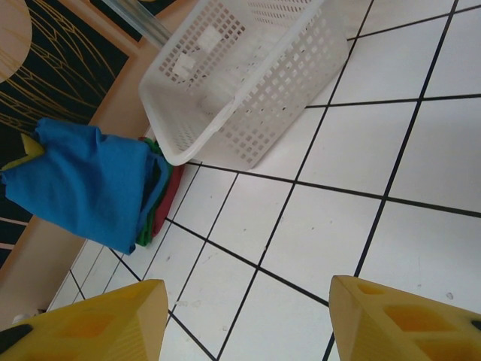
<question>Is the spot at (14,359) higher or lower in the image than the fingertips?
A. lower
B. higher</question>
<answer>A</answer>
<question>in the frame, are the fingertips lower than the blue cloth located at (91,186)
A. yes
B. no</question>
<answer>A</answer>
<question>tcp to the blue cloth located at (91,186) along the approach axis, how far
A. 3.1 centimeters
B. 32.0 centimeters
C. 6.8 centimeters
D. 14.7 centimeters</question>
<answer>B</answer>
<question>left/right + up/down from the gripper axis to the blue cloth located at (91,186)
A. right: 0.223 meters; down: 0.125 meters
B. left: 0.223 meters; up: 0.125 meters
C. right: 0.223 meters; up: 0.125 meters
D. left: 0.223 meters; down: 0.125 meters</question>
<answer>D</answer>
